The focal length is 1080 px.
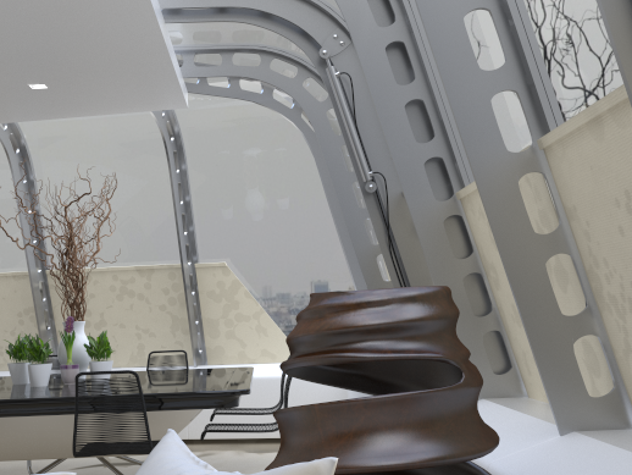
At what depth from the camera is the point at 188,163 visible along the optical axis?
10258 millimetres

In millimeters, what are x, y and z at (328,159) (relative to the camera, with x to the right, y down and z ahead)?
(97, -596, 8384)

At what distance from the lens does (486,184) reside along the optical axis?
3746 millimetres

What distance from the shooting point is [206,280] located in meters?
10.4

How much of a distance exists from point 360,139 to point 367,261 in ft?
5.79

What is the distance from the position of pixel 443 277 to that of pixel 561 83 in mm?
1862

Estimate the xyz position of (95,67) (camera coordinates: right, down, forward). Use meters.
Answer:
(-1.49, -1.14, 7.39)

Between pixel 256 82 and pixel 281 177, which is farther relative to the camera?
pixel 281 177

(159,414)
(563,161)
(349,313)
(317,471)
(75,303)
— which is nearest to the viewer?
(317,471)

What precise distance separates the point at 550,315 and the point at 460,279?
5.07ft

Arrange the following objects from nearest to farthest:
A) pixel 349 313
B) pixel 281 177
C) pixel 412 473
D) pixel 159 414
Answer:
pixel 349 313 < pixel 412 473 < pixel 159 414 < pixel 281 177

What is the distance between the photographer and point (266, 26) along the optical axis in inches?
271

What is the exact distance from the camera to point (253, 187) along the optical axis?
10199mm

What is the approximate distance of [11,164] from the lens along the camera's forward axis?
33.5ft

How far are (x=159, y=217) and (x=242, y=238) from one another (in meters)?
0.84

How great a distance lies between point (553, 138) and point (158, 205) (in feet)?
23.7

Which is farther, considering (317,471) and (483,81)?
(483,81)

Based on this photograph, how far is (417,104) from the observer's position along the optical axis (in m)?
5.40

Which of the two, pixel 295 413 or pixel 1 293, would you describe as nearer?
pixel 295 413

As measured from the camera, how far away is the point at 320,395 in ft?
32.3

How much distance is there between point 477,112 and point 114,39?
353 cm

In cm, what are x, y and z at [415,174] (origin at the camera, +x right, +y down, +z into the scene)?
(48, -31, 529)

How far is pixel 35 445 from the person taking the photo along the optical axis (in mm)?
6658
